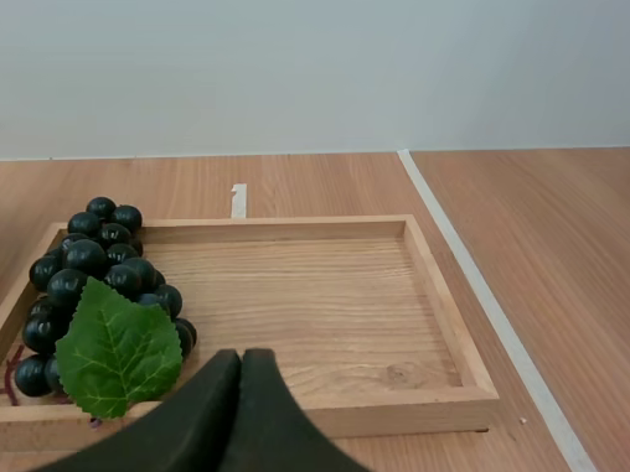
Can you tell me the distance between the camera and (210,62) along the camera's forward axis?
430 millimetres

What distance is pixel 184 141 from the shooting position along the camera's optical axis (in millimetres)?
471

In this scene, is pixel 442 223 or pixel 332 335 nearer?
pixel 332 335

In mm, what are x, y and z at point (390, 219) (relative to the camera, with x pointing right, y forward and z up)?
(54, 354, 12)

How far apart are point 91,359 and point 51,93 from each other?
12.75 inches

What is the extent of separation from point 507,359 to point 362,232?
0.130m

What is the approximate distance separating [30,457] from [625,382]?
1.030ft

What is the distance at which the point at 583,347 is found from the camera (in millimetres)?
291

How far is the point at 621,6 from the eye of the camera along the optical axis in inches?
17.40

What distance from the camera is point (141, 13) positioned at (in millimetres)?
399

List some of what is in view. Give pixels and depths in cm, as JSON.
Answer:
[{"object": "green leaf", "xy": [119, 352], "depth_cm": 21.4}]

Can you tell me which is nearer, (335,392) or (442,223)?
(335,392)

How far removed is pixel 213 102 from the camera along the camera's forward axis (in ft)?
1.481

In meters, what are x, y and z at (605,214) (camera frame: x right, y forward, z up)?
(0.246, 0.412, 0.018)

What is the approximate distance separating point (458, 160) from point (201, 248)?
281mm

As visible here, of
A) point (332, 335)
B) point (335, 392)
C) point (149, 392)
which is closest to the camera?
point (149, 392)

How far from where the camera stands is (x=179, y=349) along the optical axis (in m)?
0.226

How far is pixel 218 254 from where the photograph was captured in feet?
1.107
